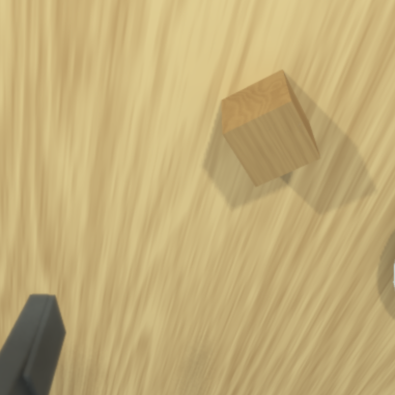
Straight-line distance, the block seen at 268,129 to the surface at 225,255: 14.7cm.
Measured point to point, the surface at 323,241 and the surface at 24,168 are 22.8cm apart.
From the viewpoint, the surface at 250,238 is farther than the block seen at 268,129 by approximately 10.7cm.
